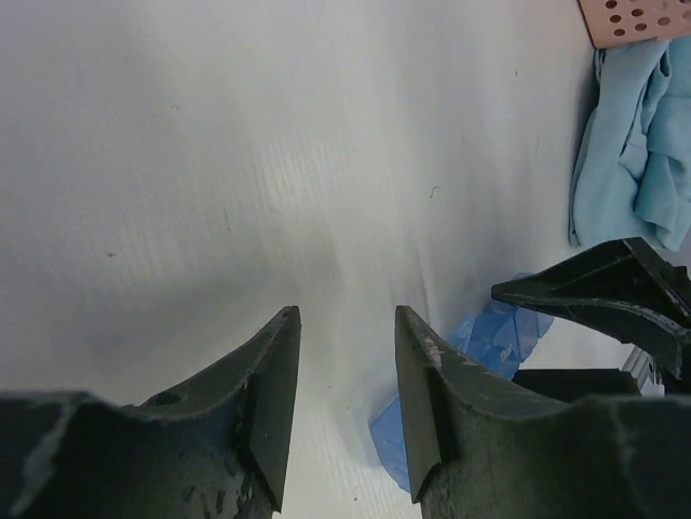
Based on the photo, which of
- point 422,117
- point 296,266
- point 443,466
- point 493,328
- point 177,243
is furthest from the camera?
point 493,328

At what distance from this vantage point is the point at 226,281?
0.481 ft

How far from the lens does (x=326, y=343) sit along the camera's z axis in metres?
0.18

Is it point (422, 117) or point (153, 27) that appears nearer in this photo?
point (153, 27)

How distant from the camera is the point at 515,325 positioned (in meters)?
0.26

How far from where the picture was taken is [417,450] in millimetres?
96

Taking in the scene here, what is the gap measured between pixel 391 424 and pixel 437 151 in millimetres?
141

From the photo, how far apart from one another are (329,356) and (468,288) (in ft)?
0.37

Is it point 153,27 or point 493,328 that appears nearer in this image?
point 153,27

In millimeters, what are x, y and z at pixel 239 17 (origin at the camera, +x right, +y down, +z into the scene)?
(-39, -83, 144)

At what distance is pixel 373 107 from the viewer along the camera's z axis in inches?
7.52

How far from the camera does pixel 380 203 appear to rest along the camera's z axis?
7.82 inches

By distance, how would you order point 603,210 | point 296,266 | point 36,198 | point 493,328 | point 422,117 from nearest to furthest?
1. point 36,198
2. point 296,266
3. point 422,117
4. point 493,328
5. point 603,210

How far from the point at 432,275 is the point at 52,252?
17.3cm

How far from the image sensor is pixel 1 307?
10.5 cm

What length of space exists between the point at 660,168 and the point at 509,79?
0.31 m

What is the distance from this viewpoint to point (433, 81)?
0.22m

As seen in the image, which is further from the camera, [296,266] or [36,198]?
[296,266]

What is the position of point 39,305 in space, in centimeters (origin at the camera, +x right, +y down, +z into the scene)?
(-8.3, 1.2, 11.0)

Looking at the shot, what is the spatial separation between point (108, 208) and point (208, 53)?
0.197 feet

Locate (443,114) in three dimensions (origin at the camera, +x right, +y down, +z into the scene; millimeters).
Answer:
(49, -78, 228)

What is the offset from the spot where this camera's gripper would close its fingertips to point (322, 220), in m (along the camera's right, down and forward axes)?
(-0.010, -0.035, 0.026)

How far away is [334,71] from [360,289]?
94 millimetres

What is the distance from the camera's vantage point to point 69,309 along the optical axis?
115 millimetres

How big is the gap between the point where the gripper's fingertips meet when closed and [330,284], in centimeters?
3.3

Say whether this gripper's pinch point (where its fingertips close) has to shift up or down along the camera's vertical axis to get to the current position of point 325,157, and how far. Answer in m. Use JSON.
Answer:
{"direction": "up", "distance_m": 0.061}

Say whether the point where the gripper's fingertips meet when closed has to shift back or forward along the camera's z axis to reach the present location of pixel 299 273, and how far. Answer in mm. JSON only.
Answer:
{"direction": "forward", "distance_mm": 19}
